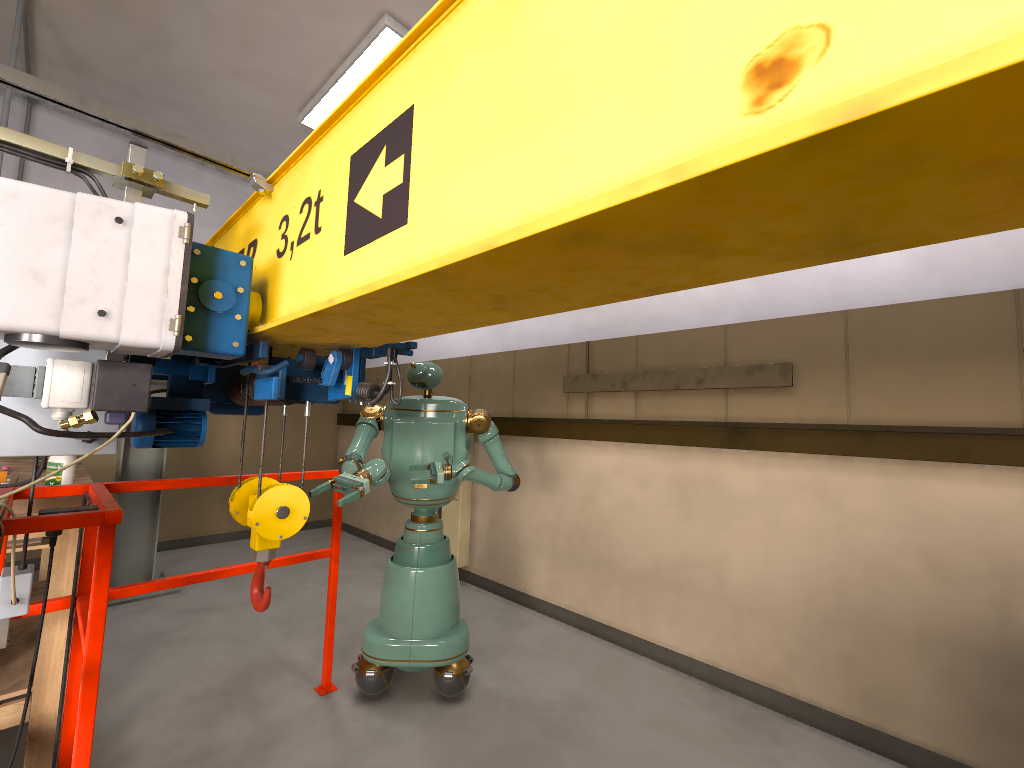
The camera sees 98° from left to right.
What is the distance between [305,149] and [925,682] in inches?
100.83

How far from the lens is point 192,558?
3547mm

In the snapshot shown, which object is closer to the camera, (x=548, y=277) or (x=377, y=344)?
(x=548, y=277)

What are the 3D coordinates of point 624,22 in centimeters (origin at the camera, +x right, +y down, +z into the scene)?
(11.2, -35.8, 43.9)

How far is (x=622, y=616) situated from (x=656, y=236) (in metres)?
2.42

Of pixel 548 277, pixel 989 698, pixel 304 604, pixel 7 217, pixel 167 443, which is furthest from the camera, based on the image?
pixel 304 604

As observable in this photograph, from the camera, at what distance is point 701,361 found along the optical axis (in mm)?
2225

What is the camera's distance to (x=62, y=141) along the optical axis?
3.37 meters

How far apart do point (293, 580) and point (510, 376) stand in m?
2.12

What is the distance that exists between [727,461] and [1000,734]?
115.6cm

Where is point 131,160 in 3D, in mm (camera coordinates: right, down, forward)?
(-852, -500, 992)

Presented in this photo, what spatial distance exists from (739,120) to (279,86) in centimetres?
368.5

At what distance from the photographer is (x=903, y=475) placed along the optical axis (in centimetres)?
165.1

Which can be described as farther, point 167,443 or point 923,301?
point 923,301

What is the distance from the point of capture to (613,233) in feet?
1.44

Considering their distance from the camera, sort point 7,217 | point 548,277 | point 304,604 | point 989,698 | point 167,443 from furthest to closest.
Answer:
point 304,604
point 989,698
point 167,443
point 7,217
point 548,277

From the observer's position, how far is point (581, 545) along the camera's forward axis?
2.59 metres

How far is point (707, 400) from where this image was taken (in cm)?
218.8

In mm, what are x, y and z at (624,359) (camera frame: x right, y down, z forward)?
(641, -140, 2526)

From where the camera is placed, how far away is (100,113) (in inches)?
36.66

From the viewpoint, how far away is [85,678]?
105.6 cm

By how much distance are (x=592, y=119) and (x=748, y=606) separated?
2.19 metres

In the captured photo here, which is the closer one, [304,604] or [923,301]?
[923,301]
